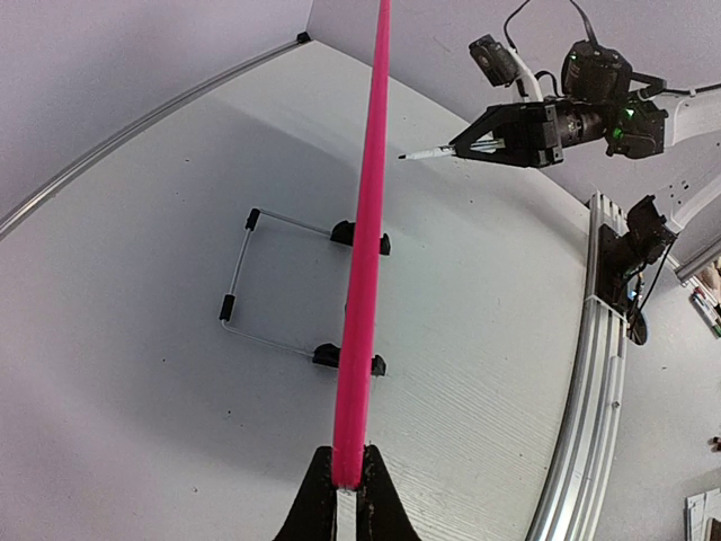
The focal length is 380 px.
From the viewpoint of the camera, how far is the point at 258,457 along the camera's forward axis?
313mm

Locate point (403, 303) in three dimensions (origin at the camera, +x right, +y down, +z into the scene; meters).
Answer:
(0.062, 0.047, 0.445)

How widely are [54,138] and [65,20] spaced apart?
0.159m

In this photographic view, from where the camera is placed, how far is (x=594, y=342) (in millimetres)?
488

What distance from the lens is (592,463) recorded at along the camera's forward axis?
375 millimetres

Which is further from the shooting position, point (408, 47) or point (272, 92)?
point (408, 47)

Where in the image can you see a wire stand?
(228,308)

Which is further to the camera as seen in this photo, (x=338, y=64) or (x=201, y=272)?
(x=338, y=64)

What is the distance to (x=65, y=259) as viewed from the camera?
0.355 metres

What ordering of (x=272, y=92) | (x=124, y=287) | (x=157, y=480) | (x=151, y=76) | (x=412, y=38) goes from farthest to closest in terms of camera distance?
(x=412, y=38) > (x=272, y=92) > (x=151, y=76) > (x=124, y=287) > (x=157, y=480)

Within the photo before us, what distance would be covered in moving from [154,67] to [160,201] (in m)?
0.236

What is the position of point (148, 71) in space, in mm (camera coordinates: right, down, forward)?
(-307, -290, 476)

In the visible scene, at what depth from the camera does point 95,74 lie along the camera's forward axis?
39.2 cm

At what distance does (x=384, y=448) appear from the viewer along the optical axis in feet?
1.141

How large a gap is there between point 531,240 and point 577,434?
1.022ft

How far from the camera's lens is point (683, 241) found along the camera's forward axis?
2.115 ft

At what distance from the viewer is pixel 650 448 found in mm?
408

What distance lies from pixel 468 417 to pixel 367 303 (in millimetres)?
371
